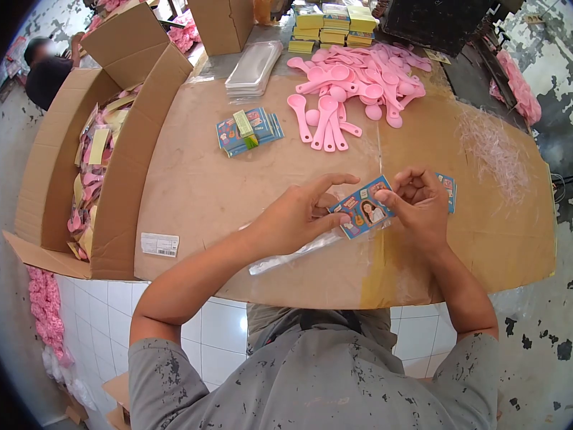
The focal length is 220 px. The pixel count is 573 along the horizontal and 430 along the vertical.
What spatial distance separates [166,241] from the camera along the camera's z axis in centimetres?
36.2

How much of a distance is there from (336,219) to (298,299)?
14.5 cm

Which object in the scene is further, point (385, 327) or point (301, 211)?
point (385, 327)

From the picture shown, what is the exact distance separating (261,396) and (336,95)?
50.3 centimetres

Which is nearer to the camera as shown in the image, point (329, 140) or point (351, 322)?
point (329, 140)

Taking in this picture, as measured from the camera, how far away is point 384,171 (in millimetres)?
358

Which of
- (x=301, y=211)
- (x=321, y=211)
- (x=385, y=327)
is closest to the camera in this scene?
(x=301, y=211)

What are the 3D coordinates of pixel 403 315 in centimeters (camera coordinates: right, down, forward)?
(67.2, 59.9, 106.4)

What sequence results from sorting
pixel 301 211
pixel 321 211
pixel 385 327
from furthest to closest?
pixel 385 327, pixel 321 211, pixel 301 211

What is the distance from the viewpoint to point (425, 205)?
249 mm

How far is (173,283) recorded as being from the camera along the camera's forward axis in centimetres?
27.2

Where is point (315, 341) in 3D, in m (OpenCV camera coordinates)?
(0.047, 0.228, 0.347)

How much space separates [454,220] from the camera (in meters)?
0.34

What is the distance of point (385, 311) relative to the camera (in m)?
0.49

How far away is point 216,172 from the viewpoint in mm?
380

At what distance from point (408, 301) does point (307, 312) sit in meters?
0.21

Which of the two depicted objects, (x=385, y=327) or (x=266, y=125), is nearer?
(x=266, y=125)

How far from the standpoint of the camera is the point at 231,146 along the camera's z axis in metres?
0.37

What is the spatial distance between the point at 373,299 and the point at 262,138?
33.8cm

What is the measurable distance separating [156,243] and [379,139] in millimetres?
464

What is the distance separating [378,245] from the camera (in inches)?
13.29

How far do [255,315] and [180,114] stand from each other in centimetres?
51.5

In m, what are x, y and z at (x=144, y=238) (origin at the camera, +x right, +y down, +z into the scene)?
(-0.280, 0.045, 0.365)
